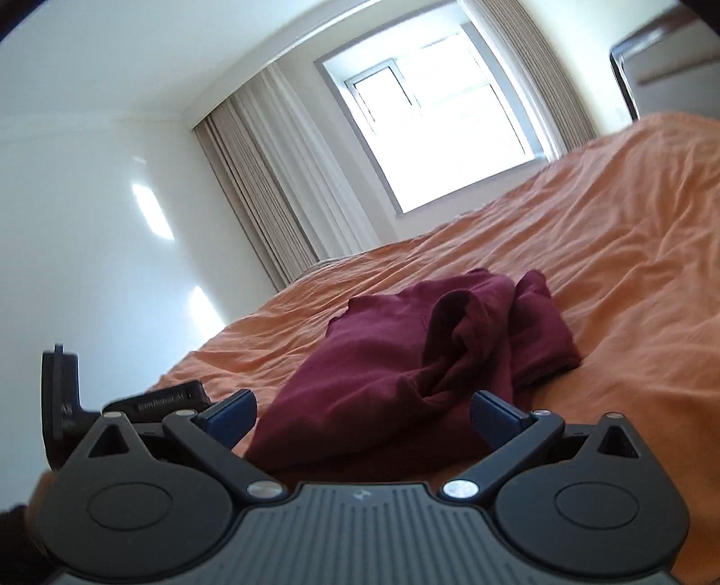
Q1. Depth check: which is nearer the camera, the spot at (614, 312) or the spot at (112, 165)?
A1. The spot at (614, 312) is the nearer one.

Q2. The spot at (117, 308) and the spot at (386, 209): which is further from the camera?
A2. That would be the spot at (386, 209).

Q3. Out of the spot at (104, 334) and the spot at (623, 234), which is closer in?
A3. The closer one is the spot at (623, 234).

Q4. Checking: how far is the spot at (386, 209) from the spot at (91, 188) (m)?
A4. It comes to 2.39 m.

